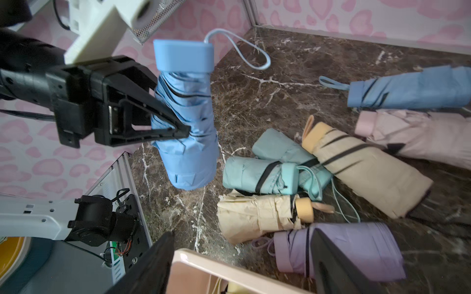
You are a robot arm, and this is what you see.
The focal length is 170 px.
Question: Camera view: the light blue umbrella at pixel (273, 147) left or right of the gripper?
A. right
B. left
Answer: A. right

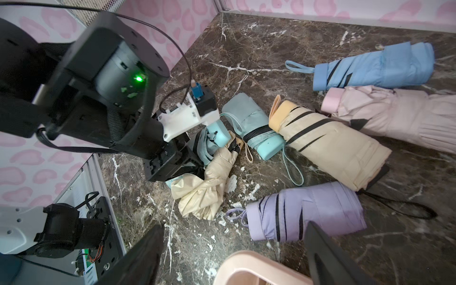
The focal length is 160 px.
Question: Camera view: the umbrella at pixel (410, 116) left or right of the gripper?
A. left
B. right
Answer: B. right

